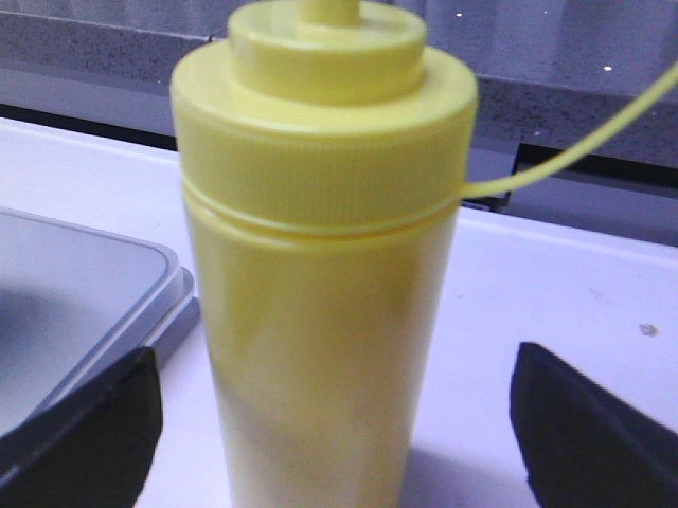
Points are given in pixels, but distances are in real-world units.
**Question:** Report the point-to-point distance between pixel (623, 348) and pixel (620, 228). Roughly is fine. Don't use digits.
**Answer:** one hundred twenty-one millimetres

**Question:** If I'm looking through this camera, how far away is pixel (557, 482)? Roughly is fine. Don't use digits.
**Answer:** ninety-six millimetres

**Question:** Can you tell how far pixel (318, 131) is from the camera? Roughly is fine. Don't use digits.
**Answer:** seventy-nine millimetres

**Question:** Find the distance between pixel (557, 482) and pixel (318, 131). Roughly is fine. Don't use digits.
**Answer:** seventy-six millimetres

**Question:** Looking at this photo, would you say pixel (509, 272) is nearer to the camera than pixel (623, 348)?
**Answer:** no

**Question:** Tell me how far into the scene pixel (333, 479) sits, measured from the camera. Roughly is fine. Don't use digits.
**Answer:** one hundred thirty-five millimetres

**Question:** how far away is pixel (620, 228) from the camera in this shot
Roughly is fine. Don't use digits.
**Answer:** three hundred sixty-one millimetres

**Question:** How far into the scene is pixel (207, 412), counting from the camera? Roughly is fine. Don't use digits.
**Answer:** two hundred thirty-one millimetres

